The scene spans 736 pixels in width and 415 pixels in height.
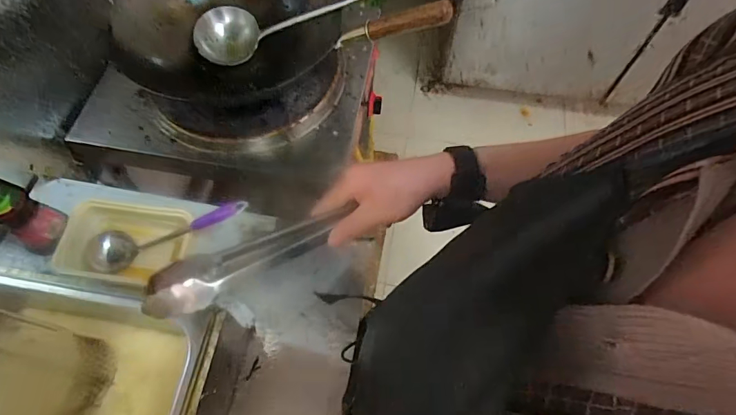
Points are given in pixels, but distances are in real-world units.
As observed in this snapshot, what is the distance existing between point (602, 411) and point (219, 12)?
895 mm

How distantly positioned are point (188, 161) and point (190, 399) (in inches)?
17.97

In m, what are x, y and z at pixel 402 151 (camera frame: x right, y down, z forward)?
(0.150, -0.260, 2.044)

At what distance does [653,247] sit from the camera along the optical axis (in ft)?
0.64

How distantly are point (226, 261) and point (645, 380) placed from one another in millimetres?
406

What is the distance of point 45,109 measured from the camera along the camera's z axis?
76.3cm

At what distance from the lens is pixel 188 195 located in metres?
0.86

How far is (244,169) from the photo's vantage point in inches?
31.68

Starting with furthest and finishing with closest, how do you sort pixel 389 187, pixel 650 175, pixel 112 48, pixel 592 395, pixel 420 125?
pixel 420 125
pixel 112 48
pixel 389 187
pixel 650 175
pixel 592 395

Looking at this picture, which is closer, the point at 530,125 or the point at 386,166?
the point at 386,166

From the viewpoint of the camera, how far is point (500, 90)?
1.98m

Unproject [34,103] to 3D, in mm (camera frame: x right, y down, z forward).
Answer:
(-591, -184, 743)

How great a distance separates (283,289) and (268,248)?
205 millimetres

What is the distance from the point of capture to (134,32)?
78.4cm

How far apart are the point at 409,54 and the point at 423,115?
311 mm

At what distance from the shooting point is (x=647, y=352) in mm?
178

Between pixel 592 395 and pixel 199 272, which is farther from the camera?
pixel 199 272

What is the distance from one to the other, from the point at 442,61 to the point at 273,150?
1.21 metres

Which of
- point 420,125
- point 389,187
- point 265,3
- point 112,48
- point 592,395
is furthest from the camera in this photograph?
point 420,125

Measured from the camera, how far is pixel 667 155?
0.710 ft

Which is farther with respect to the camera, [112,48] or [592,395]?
[112,48]

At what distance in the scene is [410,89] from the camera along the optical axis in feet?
6.19

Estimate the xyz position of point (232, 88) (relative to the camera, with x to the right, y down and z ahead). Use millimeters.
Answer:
(-246, -213, 777)
